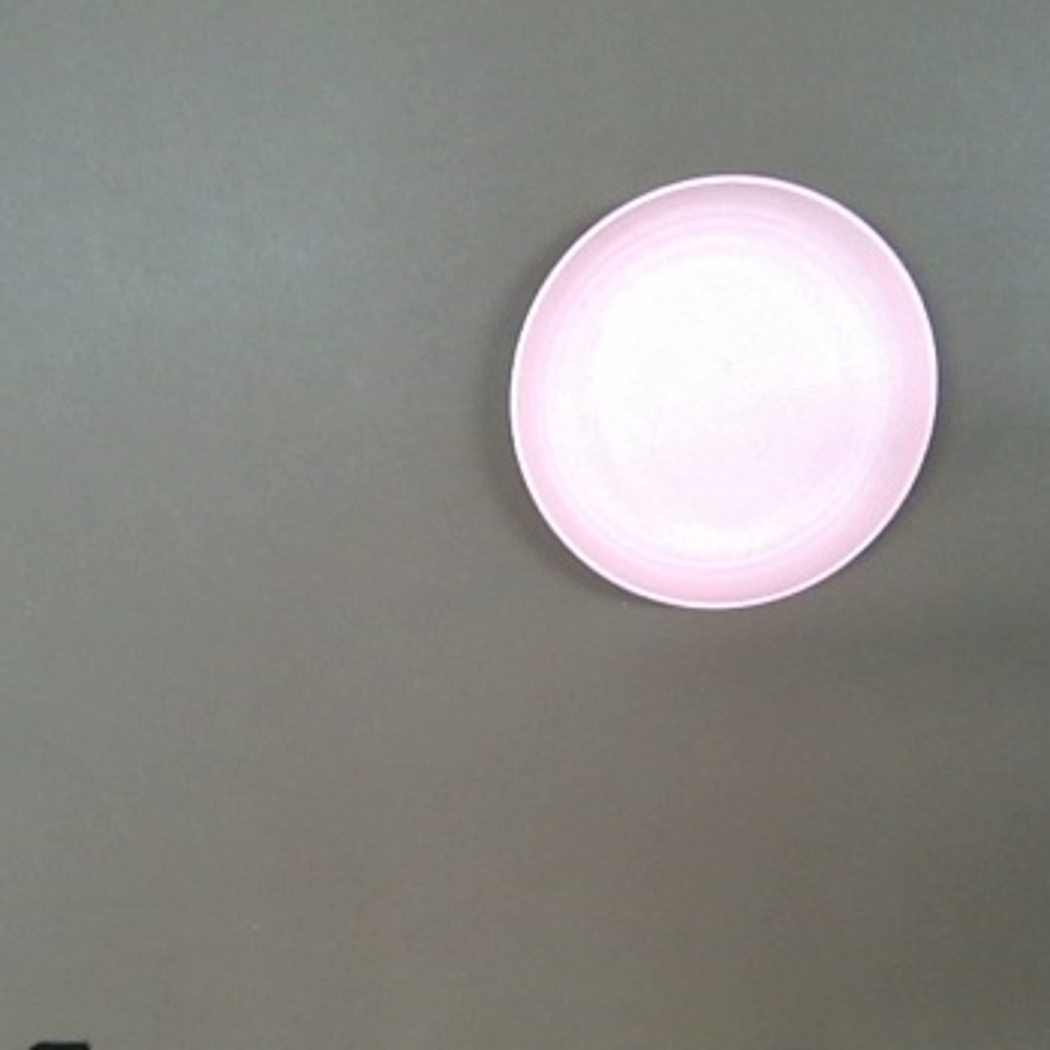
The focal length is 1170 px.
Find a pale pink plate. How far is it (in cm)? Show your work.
Location: (726, 353)
Opposite edges: (723, 179), (723, 606)
Apparent size = 606 − 179 = 427 px
True size ≈ 19.7 cm
Depth = focal length × true size / apparent size = 1170 × 19.7 / 427 = 54.0 cm
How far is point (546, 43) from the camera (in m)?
0.525
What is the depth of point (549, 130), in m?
0.536
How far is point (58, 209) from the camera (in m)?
0.558
